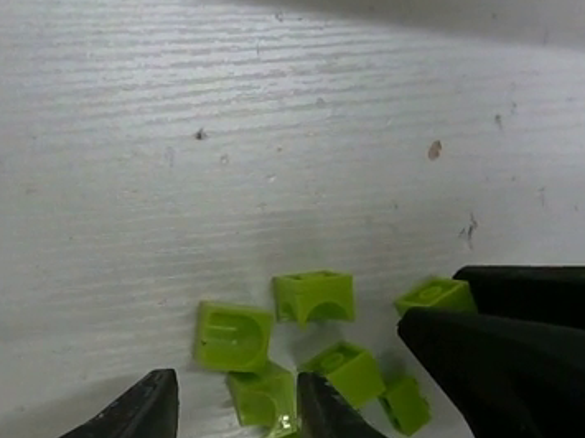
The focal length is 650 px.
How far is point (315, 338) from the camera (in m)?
0.182
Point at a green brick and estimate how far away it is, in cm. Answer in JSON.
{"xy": [317, 297], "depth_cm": 16.5}
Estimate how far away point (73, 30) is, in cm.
14.9
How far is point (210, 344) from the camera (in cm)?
16.3
